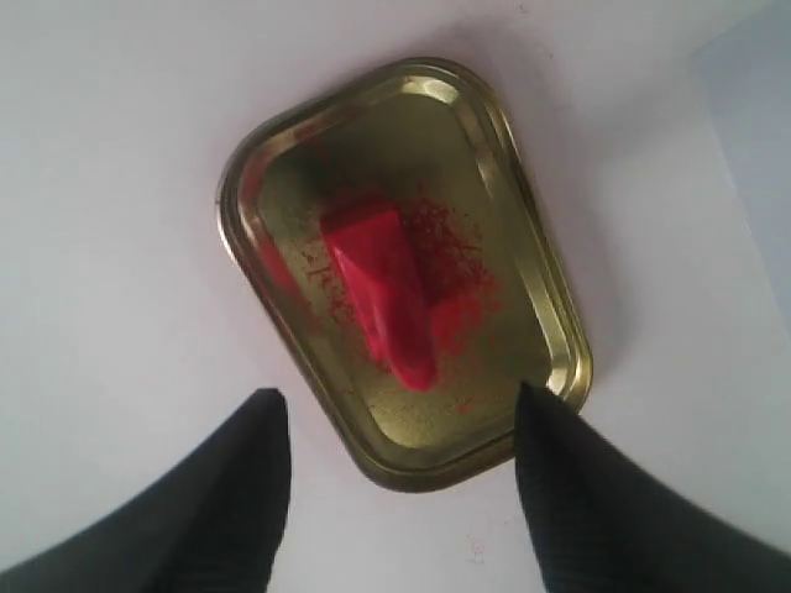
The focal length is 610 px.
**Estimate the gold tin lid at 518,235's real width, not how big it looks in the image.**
Looks like 8.5 centimetres.

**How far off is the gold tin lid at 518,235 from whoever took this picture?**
Around 18.6 centimetres.

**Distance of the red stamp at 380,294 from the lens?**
14.7 centimetres or so.

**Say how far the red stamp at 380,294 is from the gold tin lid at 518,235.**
Somewhere around 5.9 centimetres.

